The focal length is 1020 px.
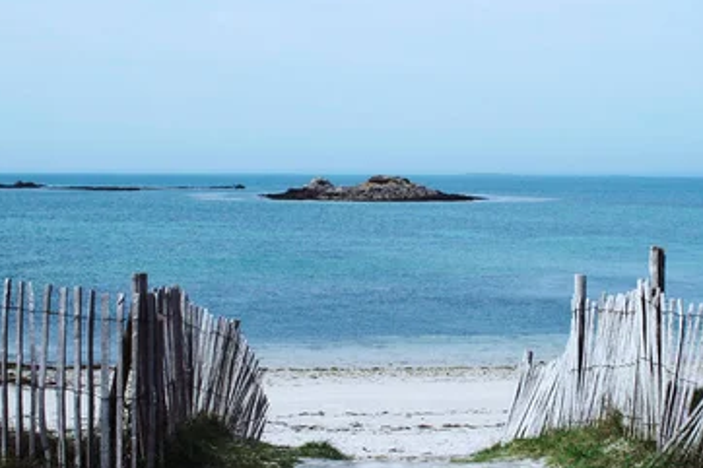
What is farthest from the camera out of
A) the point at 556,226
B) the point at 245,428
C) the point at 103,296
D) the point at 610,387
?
the point at 556,226

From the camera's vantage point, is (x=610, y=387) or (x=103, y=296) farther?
(x=610, y=387)

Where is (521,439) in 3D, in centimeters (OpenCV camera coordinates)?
(194, 235, 1153)

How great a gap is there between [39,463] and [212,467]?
1.38 metres

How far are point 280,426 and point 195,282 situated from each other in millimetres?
25403

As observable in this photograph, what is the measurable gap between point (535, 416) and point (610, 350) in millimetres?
2417

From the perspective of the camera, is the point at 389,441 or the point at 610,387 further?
the point at 389,441

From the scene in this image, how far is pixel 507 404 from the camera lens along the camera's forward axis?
18.9m

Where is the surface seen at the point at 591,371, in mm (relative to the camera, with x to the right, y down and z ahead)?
(2434, 1401, 10229)

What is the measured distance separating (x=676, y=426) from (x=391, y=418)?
31.8 ft

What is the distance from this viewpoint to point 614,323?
31.5 feet

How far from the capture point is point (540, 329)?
29642mm

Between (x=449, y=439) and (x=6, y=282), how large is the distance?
8.71m

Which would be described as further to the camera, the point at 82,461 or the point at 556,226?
the point at 556,226

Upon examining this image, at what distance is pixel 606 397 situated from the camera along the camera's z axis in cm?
973

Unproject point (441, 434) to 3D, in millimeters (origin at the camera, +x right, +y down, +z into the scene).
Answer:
(1409, 3126, 15860)

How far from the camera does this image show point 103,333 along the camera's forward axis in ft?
26.4

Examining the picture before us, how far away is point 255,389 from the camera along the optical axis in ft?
41.8

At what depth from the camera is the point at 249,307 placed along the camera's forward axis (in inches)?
1337

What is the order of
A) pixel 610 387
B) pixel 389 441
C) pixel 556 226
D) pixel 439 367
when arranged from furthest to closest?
pixel 556 226 → pixel 439 367 → pixel 389 441 → pixel 610 387

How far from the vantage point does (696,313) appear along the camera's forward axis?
8165 millimetres

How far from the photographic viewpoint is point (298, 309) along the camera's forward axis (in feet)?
109

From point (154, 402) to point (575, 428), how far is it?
4.63m
